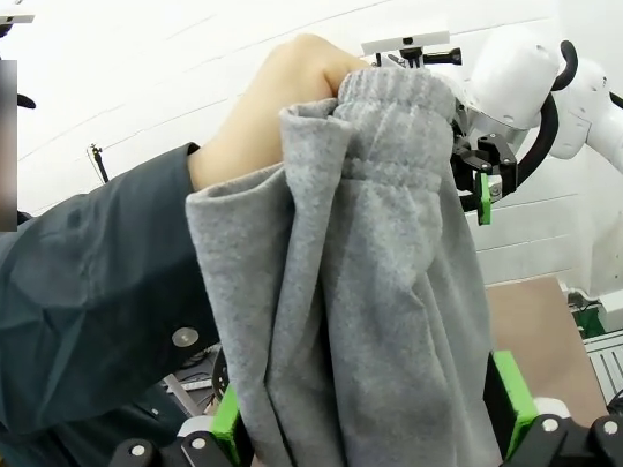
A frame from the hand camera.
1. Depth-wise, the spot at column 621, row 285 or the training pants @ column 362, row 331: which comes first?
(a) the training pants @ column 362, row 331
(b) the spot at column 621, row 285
(a)
